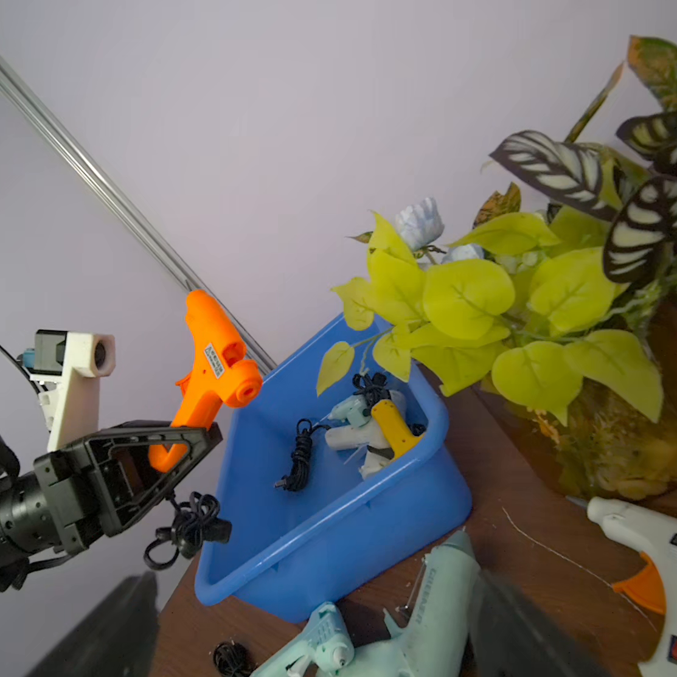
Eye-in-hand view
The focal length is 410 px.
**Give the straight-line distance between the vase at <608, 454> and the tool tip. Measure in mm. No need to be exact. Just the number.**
312

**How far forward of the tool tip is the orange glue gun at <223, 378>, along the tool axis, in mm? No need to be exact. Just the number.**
193

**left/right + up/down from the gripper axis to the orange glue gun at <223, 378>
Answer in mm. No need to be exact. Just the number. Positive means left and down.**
(+59, +48)

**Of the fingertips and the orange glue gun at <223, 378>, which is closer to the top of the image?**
the orange glue gun at <223, 378>

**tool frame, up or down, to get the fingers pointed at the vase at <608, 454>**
down

